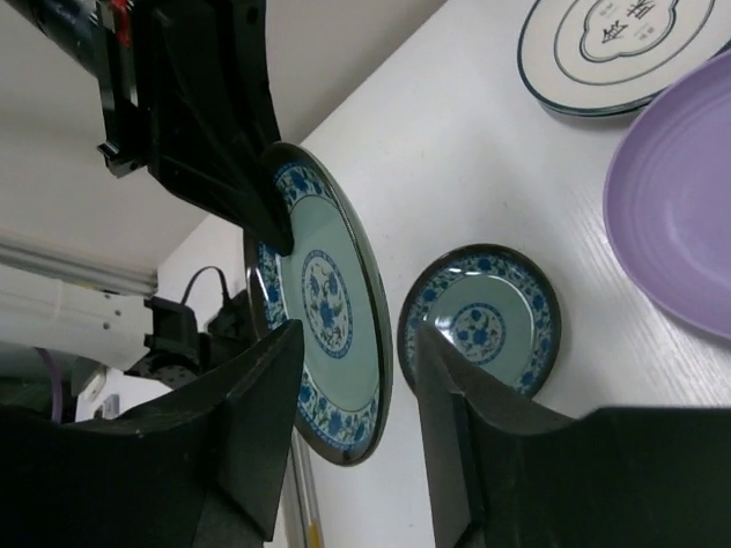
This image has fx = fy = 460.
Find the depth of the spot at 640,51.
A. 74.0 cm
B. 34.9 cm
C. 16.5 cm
B.
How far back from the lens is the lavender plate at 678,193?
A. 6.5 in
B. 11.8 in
B.
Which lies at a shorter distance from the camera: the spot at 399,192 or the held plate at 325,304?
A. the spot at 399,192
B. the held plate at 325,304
B.
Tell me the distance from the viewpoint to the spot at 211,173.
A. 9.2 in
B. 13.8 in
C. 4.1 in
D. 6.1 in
A.
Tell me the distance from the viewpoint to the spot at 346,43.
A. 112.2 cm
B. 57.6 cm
B.
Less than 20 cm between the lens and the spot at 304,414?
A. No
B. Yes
A.
